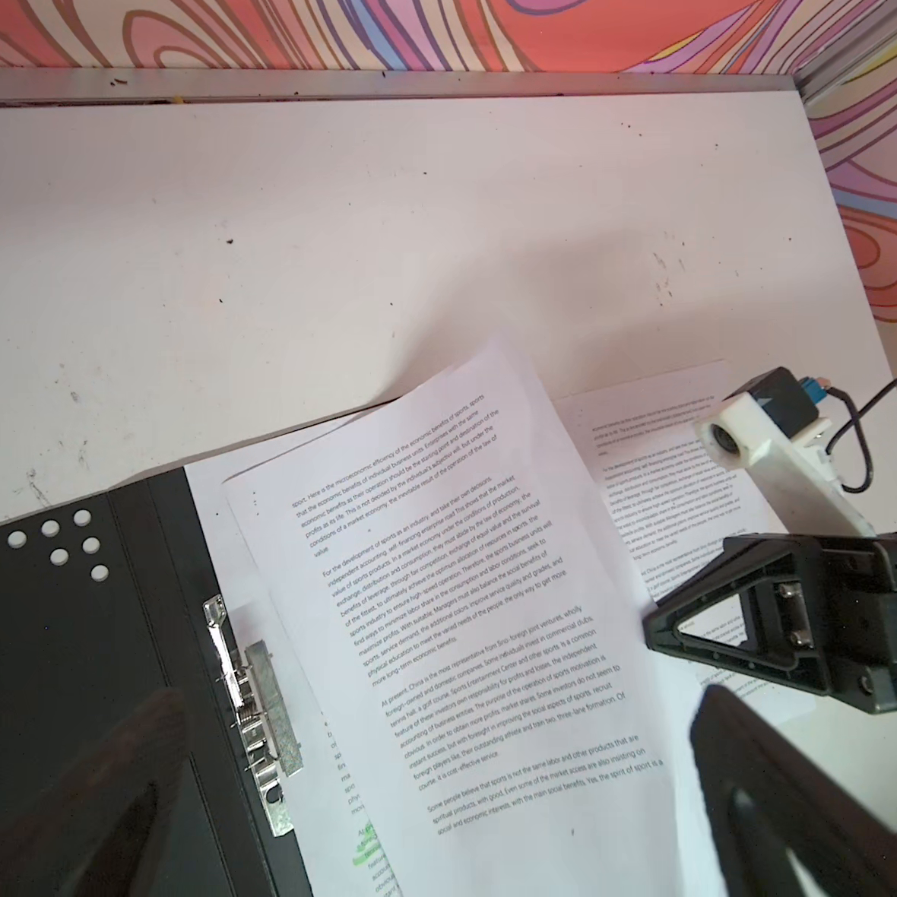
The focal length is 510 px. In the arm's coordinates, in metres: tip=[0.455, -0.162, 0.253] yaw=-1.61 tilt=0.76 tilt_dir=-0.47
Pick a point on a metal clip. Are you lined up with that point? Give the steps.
Metal clip: pixel (262, 721)
Going straight down, the gripper lands at: (282, 605)
Gap right in the picture ≈ -0.008 m
Gap up in the picture ≈ -0.058 m
Picture right, in the arm's axes = (cos(yaw), sin(yaw)) = (cos(-1.61), sin(-1.61)) = (-0.039, -0.999)
Picture up, in the arm's axes = (-sin(yaw), cos(yaw)) = (0.999, -0.039)
Move = gap right * picture right + gap up * picture up = -0.008 * (-0.039, -0.999) + (-0.058) * (0.999, -0.039) = (-0.058, 0.010) m
Target = tip + move = (0.455, -0.162) + (-0.058, 0.010) = (0.397, -0.152) m
Distance to move = sqrt((-0.058)^2 + 0.010^2) = 0.059 m
Lined up (within 0.02 m)? 0.059 >= 0.02, so no
